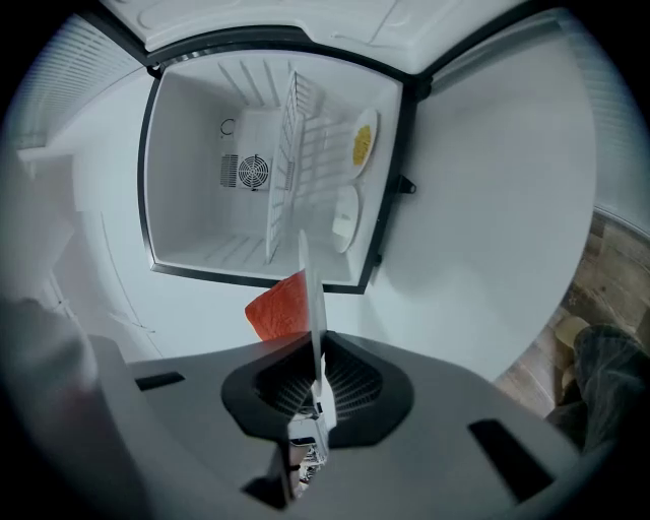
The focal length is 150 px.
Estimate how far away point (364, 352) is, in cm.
7.5
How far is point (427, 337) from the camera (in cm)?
18.7
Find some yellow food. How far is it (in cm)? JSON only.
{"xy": [362, 141], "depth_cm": 25.4}
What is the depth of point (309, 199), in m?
0.413
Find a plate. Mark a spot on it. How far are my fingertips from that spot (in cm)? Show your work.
Where the fingertips would meet: pixel (315, 330), depth ≈ 10.7 cm
Plate: pixel (346, 213), depth ≈ 34.1 cm
Forward = object depth - fingertip depth = 34.1 - 10.7 = 23.4 cm
Right of the fingertips ≈ 5.7 cm
Down from the fingertips ≈ -15.6 cm
Distance = √(forward² + right² + down²) = √(23.4² + 5.7² + (-15.6)²) = 28.7 cm
